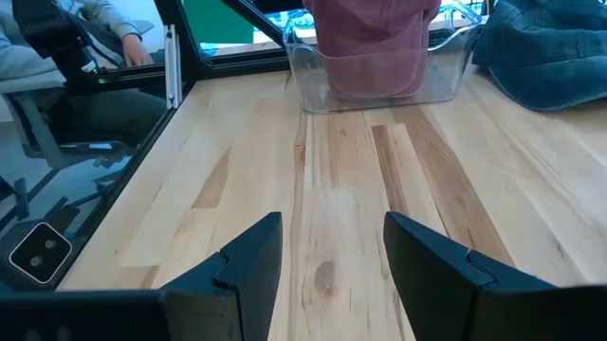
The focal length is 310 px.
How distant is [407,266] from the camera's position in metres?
0.087

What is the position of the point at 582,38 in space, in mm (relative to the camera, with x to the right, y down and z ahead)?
(358, -175, 399)

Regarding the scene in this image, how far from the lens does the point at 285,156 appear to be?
0.392 m

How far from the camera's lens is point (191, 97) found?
56.2cm

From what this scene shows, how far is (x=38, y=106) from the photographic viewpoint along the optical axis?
111.1 centimetres

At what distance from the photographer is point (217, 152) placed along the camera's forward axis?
418 millimetres

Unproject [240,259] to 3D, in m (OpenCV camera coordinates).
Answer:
(-0.015, 0.020, 0.069)

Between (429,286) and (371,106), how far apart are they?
0.400 meters

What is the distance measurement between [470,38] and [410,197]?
24.0cm

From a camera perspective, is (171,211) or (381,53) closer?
(171,211)

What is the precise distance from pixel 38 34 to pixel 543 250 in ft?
2.672

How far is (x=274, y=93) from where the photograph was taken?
530 millimetres

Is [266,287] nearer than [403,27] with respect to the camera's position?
Yes

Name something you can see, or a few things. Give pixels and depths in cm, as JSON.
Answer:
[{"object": "seated person", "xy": [106, 17], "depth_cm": 113.9}]

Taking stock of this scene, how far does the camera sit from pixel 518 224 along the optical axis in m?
0.273

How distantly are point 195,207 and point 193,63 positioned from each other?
1.199ft

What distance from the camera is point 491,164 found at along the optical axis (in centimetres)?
33.5

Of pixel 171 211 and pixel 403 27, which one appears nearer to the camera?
pixel 171 211
